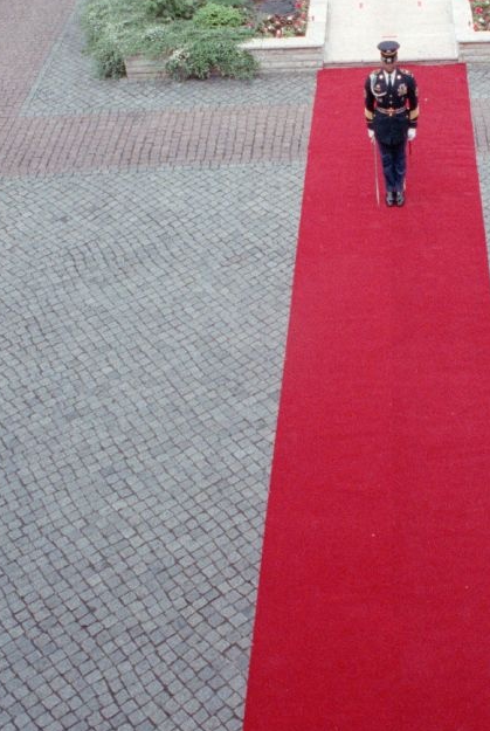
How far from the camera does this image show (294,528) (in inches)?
346

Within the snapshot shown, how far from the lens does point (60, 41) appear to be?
1640 centimetres

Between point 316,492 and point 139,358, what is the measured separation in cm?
229

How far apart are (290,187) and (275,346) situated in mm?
2683

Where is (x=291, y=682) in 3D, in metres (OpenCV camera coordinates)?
(0.30, 1.98, 7.73)

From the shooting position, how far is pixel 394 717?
7.46m

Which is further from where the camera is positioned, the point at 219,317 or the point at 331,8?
the point at 331,8

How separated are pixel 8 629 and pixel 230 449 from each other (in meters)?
2.17

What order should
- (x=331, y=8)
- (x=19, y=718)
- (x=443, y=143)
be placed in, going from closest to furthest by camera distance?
1. (x=19, y=718)
2. (x=443, y=143)
3. (x=331, y=8)

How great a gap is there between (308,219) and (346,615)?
501cm

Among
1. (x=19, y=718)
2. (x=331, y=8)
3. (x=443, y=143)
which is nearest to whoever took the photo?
(x=19, y=718)

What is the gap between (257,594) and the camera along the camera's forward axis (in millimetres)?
8315

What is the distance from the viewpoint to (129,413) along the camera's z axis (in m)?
9.99

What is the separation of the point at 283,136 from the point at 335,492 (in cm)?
573

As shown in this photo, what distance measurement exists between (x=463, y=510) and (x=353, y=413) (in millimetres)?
1373

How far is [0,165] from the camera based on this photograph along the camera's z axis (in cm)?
1373

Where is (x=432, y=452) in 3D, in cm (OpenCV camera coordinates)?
(143, 66, 927)

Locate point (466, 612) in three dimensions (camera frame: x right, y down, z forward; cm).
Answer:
(146, 162, 800)

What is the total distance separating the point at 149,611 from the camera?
27.3 ft

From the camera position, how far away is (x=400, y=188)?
39.4 ft

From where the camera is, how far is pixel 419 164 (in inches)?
503

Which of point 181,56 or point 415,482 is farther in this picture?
point 181,56
